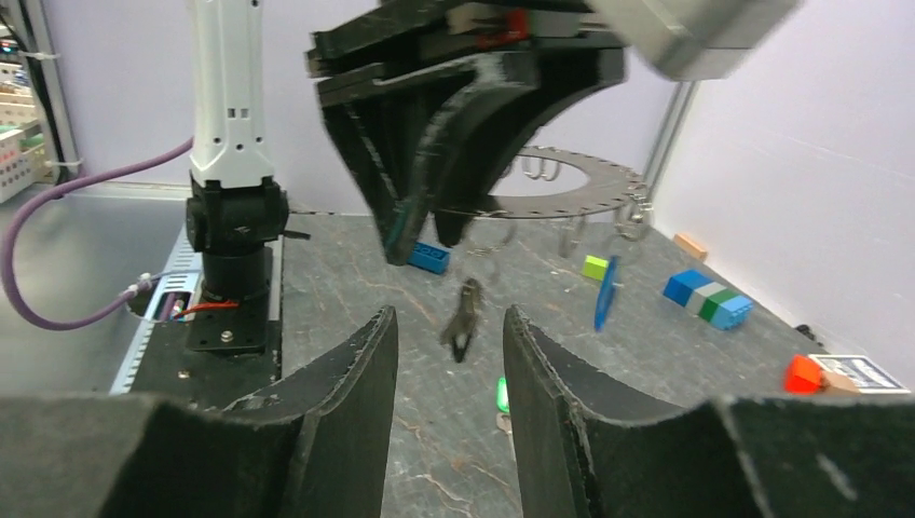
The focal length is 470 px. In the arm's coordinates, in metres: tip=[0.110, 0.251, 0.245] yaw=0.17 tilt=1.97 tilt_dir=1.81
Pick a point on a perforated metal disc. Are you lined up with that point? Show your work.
Perforated metal disc: at (614, 180)
Where the gripper would land if lowered vertically: below the picture
Error right in the picture ≈ 0.080 m
Error up in the picture ≈ 0.104 m
Picture right, in the arm's axes = (cos(yaw), sin(yaw)) = (cos(0.17), sin(0.17)) = (0.986, 0.169)
Picture up, in the arm's axes = (-sin(yaw), cos(yaw)) = (-0.169, 0.986)
Move = error right × picture right + error up × picture up = 0.080 × (0.986, 0.169) + 0.104 × (-0.169, 0.986) = (0.061, 0.116) m
New position = tip + move = (0.110, 0.251) + (0.061, 0.116) = (0.171, 0.367) m
Length of the move = √(0.061² + 0.116²) = 0.131 m
Lined up (within 0.02 m)? 0.131 ≥ 0.02, so no
